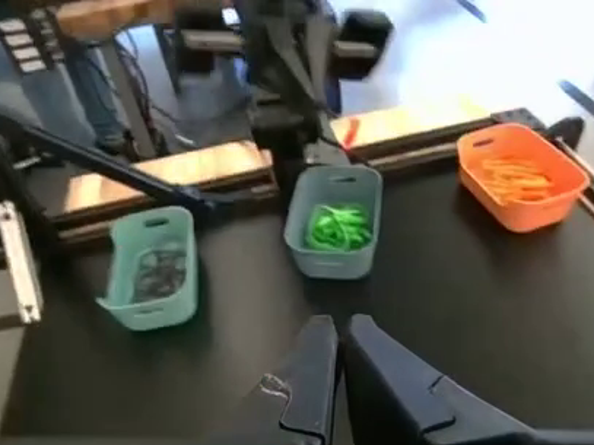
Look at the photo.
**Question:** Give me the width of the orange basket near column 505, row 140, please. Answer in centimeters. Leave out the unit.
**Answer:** 16.6

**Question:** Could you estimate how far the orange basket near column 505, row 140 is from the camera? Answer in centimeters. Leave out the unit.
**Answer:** 65.8

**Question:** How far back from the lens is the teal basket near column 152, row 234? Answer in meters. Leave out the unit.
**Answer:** 0.622

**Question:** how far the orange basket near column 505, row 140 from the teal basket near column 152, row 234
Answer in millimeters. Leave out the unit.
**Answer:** 496

